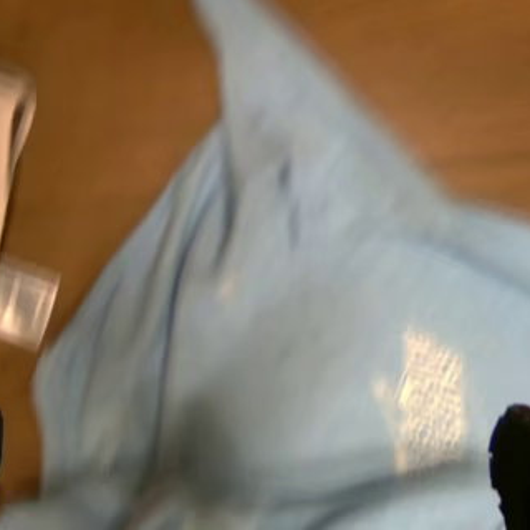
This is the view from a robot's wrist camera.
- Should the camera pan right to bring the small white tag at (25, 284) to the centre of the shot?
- no
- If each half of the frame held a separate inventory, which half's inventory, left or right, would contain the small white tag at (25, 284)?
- left
